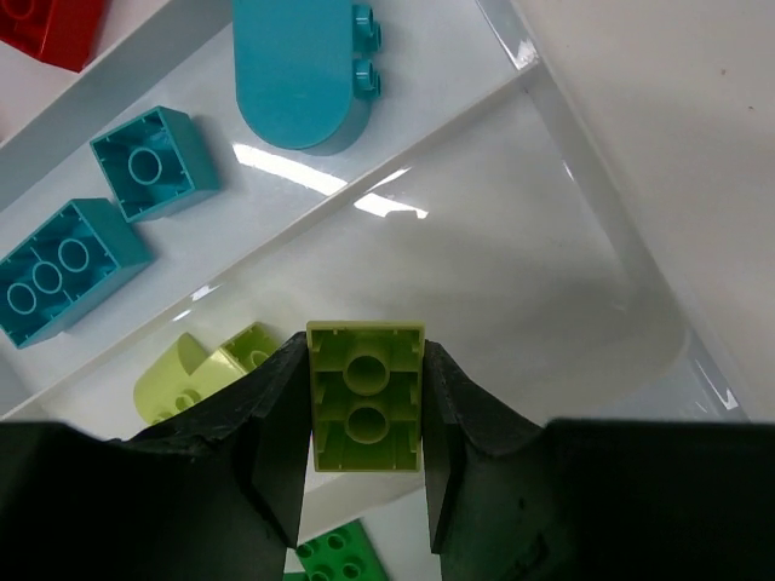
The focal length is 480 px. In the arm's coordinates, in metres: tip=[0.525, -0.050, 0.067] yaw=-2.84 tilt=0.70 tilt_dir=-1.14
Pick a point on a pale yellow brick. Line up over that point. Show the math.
Pale yellow brick: pixel (366, 392)
Spot straight below the gripper: (368, 348)
Offset right in the picture ≈ 0.002 m
Offset up in the picture ≈ -0.006 m
Picture right, in the arm's axes = (cos(yaw), sin(yaw)) = (cos(-2.84), sin(-2.84)) = (-0.955, -0.297)
Picture up, in the arm's axes = (-sin(yaw), cos(yaw)) = (0.297, -0.955)
Move = offset right × picture right + offset up × picture up = 0.002 × (-0.955, -0.297) + (-0.006) × (0.297, -0.955) = (-0.004, 0.005) m
Goal = tip + move = (0.525, -0.050) + (-0.004, 0.005) = (0.521, -0.045) m
Distance to move = √((-0.004)² + 0.005²) = 0.006 m
Lined up before moving (within 0.02 m)? 0.006 < 0.02, so yes
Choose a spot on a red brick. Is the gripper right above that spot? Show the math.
Red brick: pixel (49, 24)
Spot straight below the gripper: (368, 348)
Offset right in the picture ≈ -0.117 m
Offset up in the picture ≈ 0.105 m
Picture right, in the arm's axes = (cos(yaw), sin(yaw)) = (cos(-2.84), sin(-2.84)) = (-0.955, -0.297)
Picture up, in the arm's axes = (-sin(yaw), cos(yaw)) = (0.297, -0.955)
Move = offset right × picture right + offset up × picture up = -0.117 × (-0.955, -0.297) + 0.105 × (0.297, -0.955) = (0.143, -0.066) m
Goal = tip + move = (0.525, -0.050) + (0.143, -0.066) = (0.668, -0.116) m
Distance to move = √(0.143² + (-0.066)²) = 0.157 m
Lined up (within 0.02 m)? 0.157 ≥ 0.02, so no
